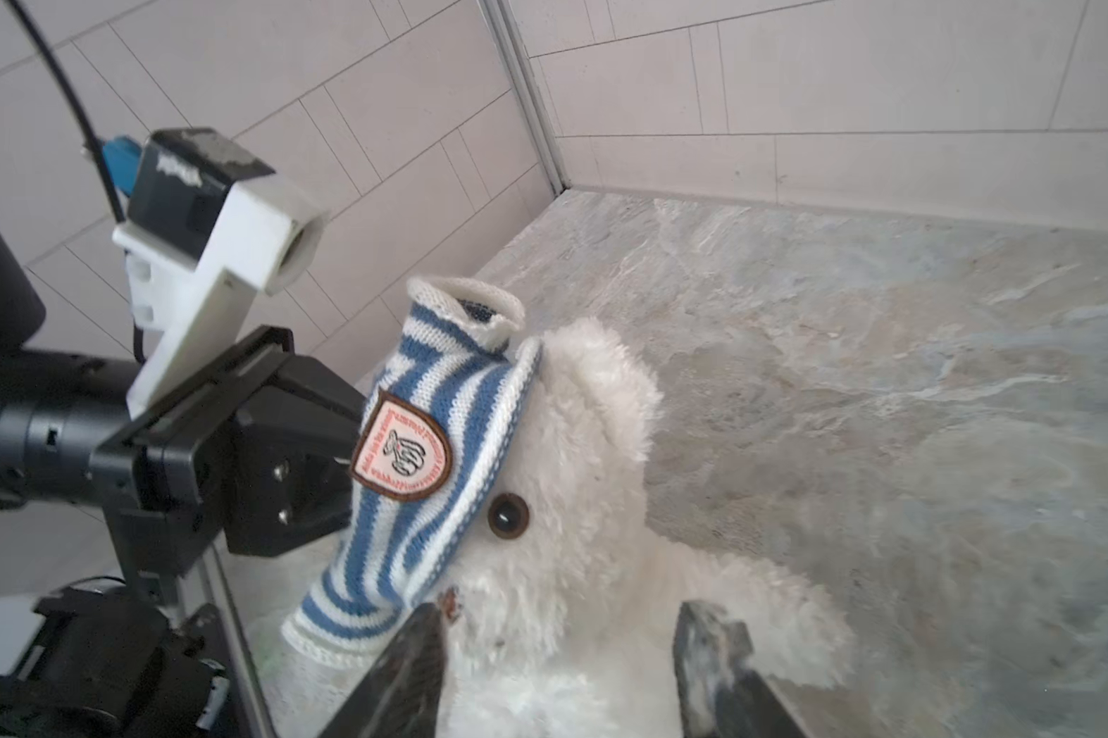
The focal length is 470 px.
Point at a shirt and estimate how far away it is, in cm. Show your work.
Location: (442, 444)
Edge pixels: (354, 454), (484, 502)
Size in pixels = √((484 − 354)² + (502 − 454)²) = 139 px
Real size ≈ 5.2 cm
Depth = focal length × real size ÷ size in pixels = 470 × 5.2 ÷ 139 = 17.6 cm
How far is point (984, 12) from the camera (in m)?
0.39
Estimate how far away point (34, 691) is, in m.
0.29
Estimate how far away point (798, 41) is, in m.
0.49
